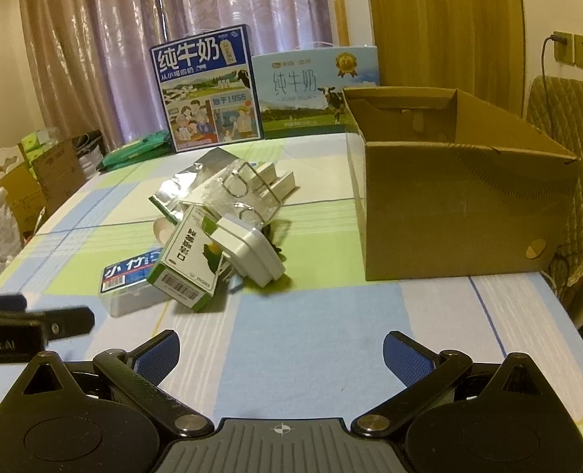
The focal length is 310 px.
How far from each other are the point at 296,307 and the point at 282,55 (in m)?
0.549

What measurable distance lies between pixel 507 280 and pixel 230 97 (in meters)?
0.628

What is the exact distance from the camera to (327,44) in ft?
4.358

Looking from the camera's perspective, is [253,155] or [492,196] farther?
[253,155]

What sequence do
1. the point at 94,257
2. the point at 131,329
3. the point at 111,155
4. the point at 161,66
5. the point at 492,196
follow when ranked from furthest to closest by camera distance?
the point at 111,155 → the point at 161,66 → the point at 94,257 → the point at 131,329 → the point at 492,196

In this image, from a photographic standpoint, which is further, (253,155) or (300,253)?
(253,155)

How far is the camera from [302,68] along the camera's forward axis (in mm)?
597

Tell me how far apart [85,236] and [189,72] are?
418mm

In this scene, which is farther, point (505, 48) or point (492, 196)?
point (505, 48)

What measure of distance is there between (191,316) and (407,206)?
0.210m

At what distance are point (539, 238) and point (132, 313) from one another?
410 millimetres

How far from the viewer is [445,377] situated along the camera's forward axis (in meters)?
0.071

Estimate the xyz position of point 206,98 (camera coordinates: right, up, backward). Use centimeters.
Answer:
(-19.0, 31.7, -63.8)

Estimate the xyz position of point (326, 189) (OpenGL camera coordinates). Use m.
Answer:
(0.051, 0.070, -0.453)

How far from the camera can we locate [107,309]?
271 mm

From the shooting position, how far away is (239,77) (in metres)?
0.612

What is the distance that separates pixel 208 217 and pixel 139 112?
1.560 m

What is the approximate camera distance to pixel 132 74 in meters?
1.375

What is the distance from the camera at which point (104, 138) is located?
4.949 feet

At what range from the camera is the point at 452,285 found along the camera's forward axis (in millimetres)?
260

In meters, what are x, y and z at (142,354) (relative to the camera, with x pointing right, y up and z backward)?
(-0.049, -0.039, -0.089)

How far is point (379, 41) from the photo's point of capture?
0.663 metres

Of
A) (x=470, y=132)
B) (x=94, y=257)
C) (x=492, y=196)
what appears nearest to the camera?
(x=492, y=196)
